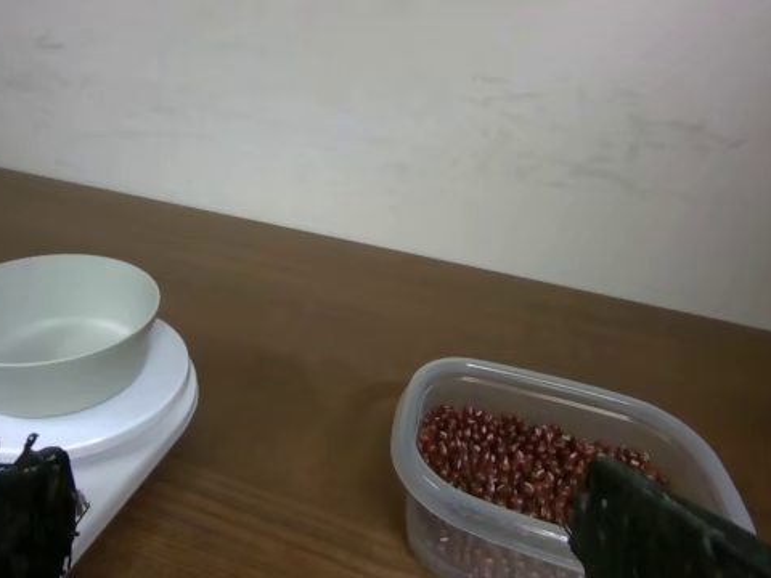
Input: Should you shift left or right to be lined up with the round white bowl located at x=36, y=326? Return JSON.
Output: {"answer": "left"}
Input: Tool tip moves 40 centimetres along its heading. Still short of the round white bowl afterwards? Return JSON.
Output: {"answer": false}
